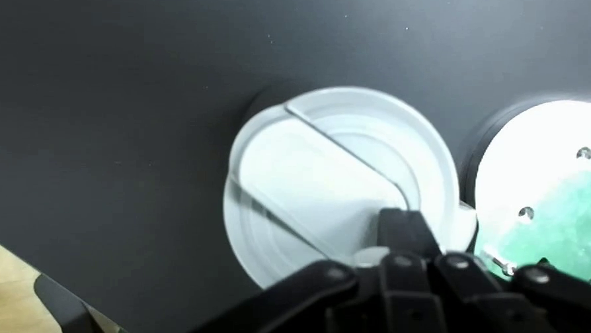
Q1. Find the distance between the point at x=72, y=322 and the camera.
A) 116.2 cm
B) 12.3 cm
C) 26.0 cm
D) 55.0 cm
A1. A

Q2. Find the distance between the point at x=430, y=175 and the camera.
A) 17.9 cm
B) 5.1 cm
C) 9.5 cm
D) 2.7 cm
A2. A

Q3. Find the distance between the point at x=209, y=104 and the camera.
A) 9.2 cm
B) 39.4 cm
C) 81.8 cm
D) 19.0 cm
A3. B

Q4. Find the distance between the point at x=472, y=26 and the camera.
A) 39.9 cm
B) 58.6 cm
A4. A

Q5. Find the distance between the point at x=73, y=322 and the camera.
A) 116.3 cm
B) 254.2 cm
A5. A

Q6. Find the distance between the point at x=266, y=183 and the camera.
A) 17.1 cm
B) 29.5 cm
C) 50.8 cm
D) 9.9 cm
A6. A

